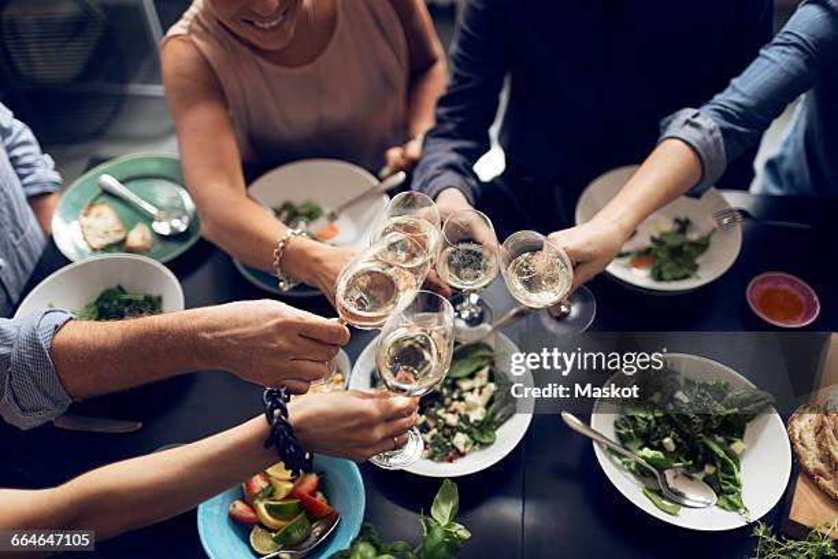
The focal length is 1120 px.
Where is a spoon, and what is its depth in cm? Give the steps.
Position in the image: (666, 481)
Edge pixels: (562, 415), (712, 504)
Span in the image = √((712 − 562)² + (504 − 415)²) = 174 px
Actual span ≈ 22.8 cm
Depth = focal length × actual span / span in the image = 1120 × 22.8 / 174 = 146.8 cm
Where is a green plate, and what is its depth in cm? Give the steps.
Position in the image: (143, 184)
Edge pixels: (52, 219), (186, 192)
Span in the image = √((186 − 52)² + (219 − 192)²) = 137 px
Actual span ≈ 22.7 cm
Depth = focal length × actual span / span in the image = 1120 × 22.7 / 137 = 185.6 cm
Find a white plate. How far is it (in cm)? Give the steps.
Position in the image: (753, 459)
Edge pixels: (593, 443), (790, 467)
Span in the image = √((790 − 593)² + (467 − 443)²) = 198 px
Actual span ≈ 26.0 cm
Depth = focal length × actual span / span in the image = 1120 × 26.0 / 198 = 147.1 cm
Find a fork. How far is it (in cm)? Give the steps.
Position in the image: (741, 214)
Edge pixels: (714, 215), (814, 226)
Span in the image = √((814 − 714)² + (226 − 215)²) = 101 px
Actual span ≈ 15.3 cm
Depth = focal length × actual span / span in the image = 1120 × 15.3 / 101 = 169.7 cm
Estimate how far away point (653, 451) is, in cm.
147.8
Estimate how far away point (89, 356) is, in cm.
149.0
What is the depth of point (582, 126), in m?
1.927
